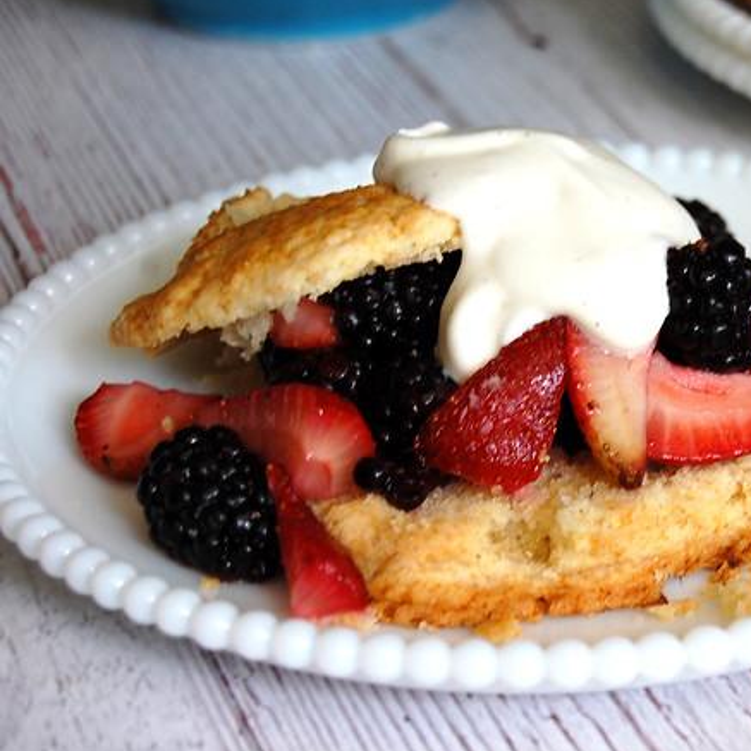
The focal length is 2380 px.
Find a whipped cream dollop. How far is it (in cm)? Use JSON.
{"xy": [538, 236], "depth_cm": 42.9}
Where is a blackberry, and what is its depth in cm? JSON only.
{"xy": [212, 506], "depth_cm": 40.2}
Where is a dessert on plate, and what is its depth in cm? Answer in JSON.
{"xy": [530, 392], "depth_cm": 41.8}
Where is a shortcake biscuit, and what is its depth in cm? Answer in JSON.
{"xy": [564, 538], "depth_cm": 41.0}
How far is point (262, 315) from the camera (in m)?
0.434
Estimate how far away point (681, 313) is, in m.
0.433
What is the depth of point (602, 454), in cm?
42.0
